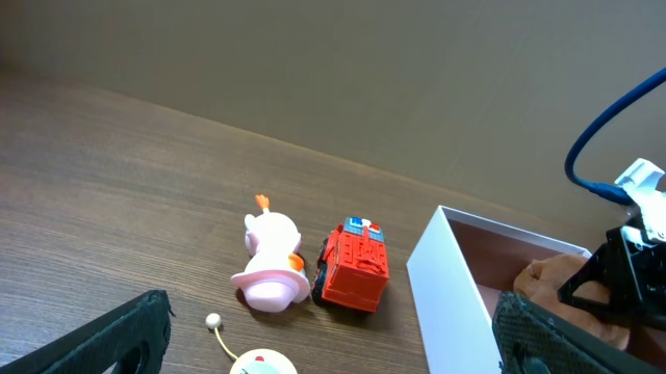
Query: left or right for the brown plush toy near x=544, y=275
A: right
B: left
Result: A
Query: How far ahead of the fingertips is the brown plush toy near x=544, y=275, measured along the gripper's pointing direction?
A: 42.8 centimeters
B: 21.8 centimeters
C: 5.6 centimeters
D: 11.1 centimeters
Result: B
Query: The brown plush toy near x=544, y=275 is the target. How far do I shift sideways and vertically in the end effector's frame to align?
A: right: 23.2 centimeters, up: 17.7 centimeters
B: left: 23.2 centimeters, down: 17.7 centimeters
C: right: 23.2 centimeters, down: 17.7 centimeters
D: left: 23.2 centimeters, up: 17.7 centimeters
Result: C
